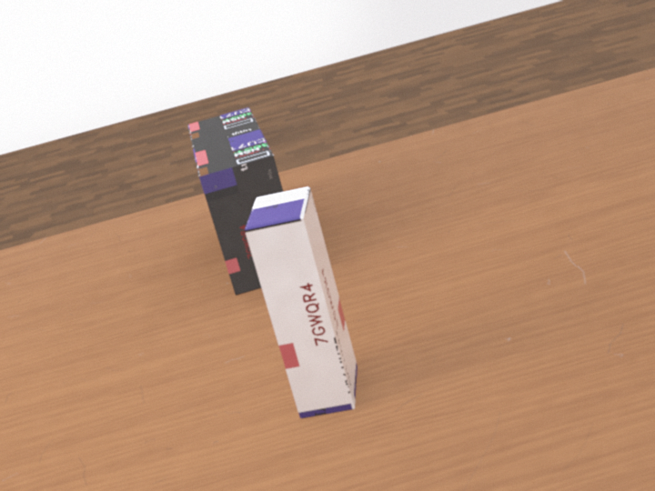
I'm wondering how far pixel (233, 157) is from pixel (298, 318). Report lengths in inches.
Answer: 7
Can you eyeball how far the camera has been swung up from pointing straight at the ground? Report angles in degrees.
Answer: 69
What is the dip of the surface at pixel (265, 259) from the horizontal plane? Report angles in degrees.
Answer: 90
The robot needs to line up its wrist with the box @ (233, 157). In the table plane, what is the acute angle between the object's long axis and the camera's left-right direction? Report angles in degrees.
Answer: 80
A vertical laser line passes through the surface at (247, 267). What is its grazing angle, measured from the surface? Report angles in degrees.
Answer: 0
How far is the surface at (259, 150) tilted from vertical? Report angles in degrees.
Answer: 90
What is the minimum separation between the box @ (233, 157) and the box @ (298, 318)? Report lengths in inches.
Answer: 5
